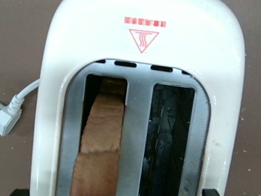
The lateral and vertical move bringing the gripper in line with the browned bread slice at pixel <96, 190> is 0.5cm left and 2.3cm up.
